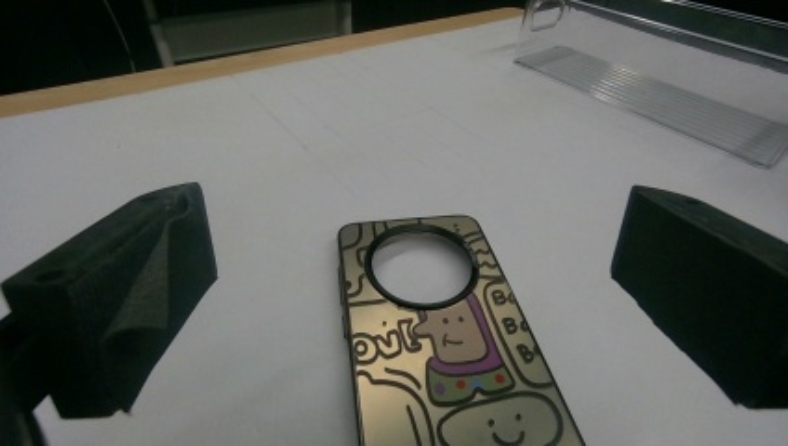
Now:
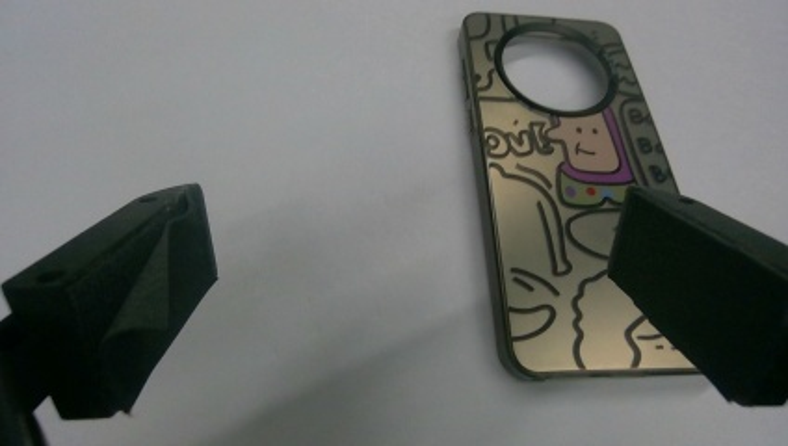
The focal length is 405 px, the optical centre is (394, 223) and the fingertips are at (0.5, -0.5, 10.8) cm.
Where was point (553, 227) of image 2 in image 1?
[424, 432]
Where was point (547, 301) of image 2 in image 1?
out of view
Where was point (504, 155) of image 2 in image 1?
[373, 359]
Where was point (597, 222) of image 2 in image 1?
[470, 418]
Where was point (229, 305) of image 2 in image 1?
out of view
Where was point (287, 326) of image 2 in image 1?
out of view
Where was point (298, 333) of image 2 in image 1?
out of view
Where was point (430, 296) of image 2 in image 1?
out of view
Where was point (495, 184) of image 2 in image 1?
[363, 392]
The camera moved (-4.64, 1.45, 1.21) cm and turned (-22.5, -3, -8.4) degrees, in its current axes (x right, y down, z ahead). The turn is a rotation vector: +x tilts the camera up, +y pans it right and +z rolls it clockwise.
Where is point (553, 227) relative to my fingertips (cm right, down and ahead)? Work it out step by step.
Same point in image 1: (424, 432)
Lens distortion: small
Corrected for the turn = (424, 432) rotated by (22.5, 3, 8.4) degrees = (424, 261)
Disparity in x = 424 - 553 = -129 px
Pixels from centre = 424 - 394 = 30 px
Depth = (focal length · move right - pixels from centre · move ahead) / disparity = (405 · (-4.64) - 30 · 1.21) / (-129) = (-1879.2 - 36.3) / (-129) = -1915.5 / (-129) = 14.8 cm
Right of the camera = (x - centre x) · depth / focal length = (553 - 394) · 14.8 / 405 = 5.8 cm
Down from the camera = (y - centre y) · depth / focal length = (227 - 223) · 14.8 / 405 = 0.1 cm
From the fingertips = (right, down, depth) - fingertips = (5.8, 0.1, 14.8) - (0.5, -0.5, 10.8) = (5.3, 0.6, 4.0) cm
Is that point where the fingertips would close? no
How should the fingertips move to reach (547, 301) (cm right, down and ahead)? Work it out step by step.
Same point in image 1: out of view, so can't triangulate
Depth by eye ≈ 13.6 cm
Right of the camera = (x - centre x) · depth / focal length = (547 - 394) · 13.6 / 405 = 5.1 cm
Down from the camera = (y - centre y) · depth / focal length = (301 - 223) · 13.6 / 405 = 2.6 cm
From the fingertips = (right, down, depth) - fingertips = (5.1, 2.6, 13.6) - (0.5, -0.5, 10.8) = (4.6, 3.1, 2.8) cm
Is that point where the fingertips would close? no
